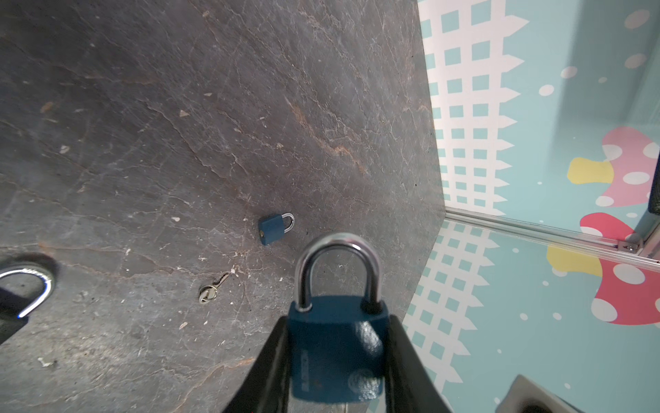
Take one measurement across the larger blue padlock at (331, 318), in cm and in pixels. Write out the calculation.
Physical span ≈ 3.6 cm
Edges: (288, 318), (388, 318)
Span in the image = 388 - 288 = 100 px
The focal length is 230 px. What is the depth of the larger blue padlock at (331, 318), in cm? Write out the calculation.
Distance = focal length * physical span / span in the image = 230 * 3.6 / 100 = 8.3 cm
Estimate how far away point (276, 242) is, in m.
0.260
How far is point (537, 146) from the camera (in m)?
0.510
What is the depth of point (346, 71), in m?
0.300
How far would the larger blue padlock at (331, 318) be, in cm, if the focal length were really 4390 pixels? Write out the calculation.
Distance = focal length * physical span / span in the image = 4390 * 3.6 / 100 = 158.0 cm
